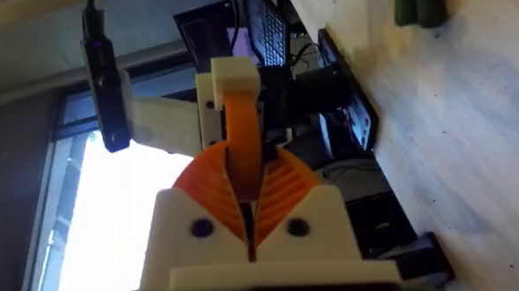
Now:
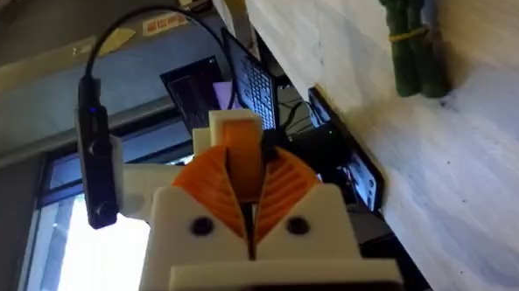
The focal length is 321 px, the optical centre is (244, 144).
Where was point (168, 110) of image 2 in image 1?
[181, 54]
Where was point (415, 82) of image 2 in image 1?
[412, 10]
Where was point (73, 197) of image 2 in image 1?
[86, 134]
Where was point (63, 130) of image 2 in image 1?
[76, 67]
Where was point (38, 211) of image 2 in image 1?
[53, 144]
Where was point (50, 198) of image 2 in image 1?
[64, 132]
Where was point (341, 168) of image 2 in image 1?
[341, 109]
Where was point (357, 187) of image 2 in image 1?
[353, 127]
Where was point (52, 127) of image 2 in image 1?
[65, 63]
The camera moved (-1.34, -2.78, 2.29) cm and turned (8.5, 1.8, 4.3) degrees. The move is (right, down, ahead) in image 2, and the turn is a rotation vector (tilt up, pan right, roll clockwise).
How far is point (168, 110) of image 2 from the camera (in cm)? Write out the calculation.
Match in image 1: (181, 54)
Lens distortion: small
Corrected for the turn = (181, 54) rotated by (-8.5, -1.8, -4.3) degrees = (168, 108)
Disparity in y = 108 - 110 = -2 px, too small to triangulate
Depth ≈ 414.6 cm
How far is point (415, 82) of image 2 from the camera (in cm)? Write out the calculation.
Match in image 1: (412, 10)
Lens distortion: small
Corrected for the turn = (412, 10) rotated by (-8.5, -1.8, -4.3) degrees = (383, 54)
Disparity in x = 383 - 415 = -32 px
Pixels from centre = 383 - 244 = 139 px
Depth = (focal length × move right - pixels from centre × move ahead) / disparity = (321 × (-1.34) - 139 × 2.29) / (-32) = (-430.14 - 318.31) / (-32) = -748.45 / (-32) = 23.4 cm
